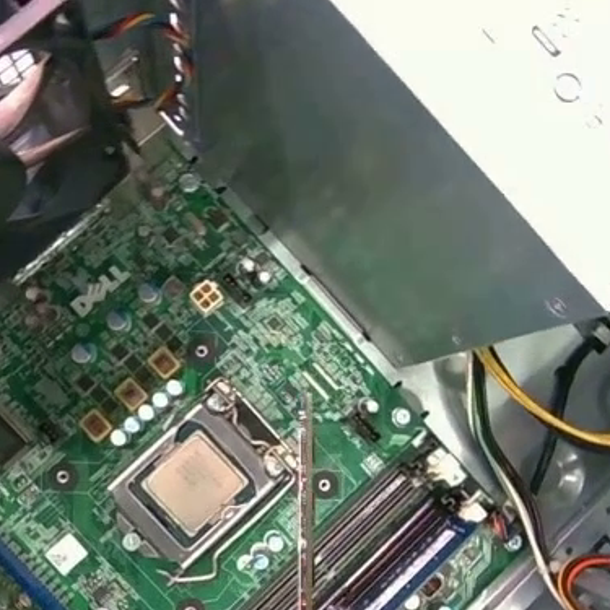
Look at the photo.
Need depth of the motherboard from the camera. Looks like 25.6 cm.
will need to grip the processor socket located at [199, 485], how wide is it I'd say 6.6 cm.
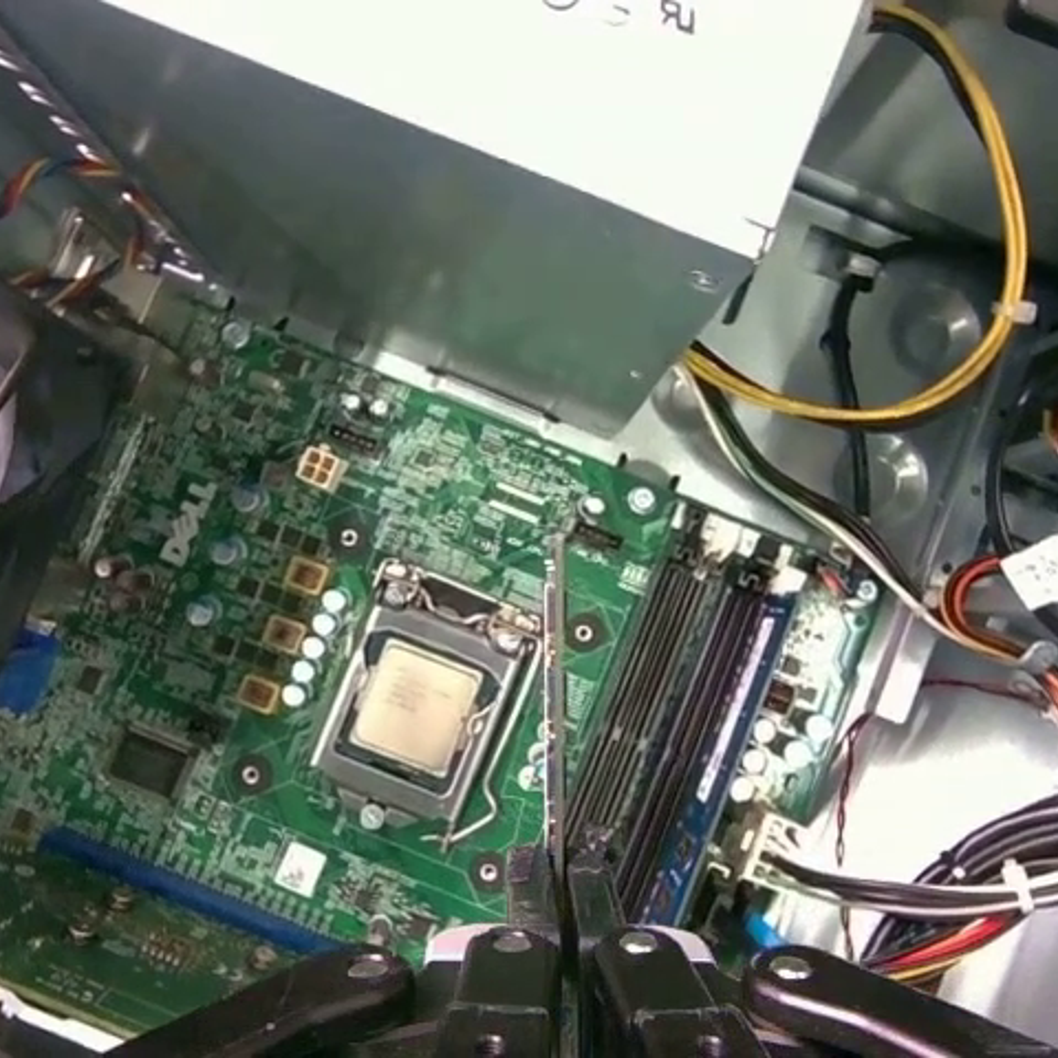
Need depth of the motherboard located at [254, 750] from the camera. Looks like 25.6 cm.
will need to grip the CPU socket, how wide is it I'd say 4.8 cm.
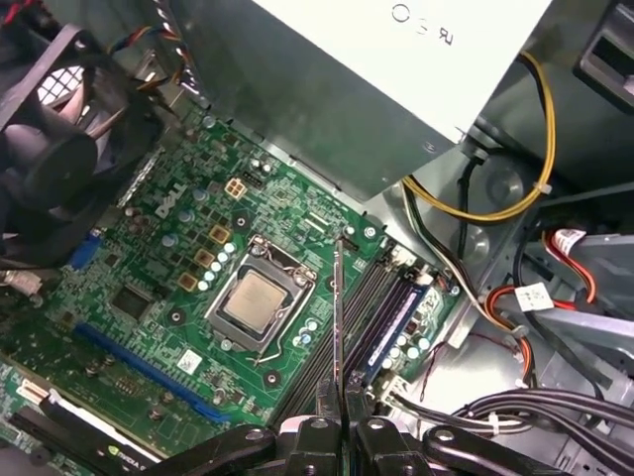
Need depth of the processor socket located at [269, 287] from the camera. Looks like 25.7 cm.
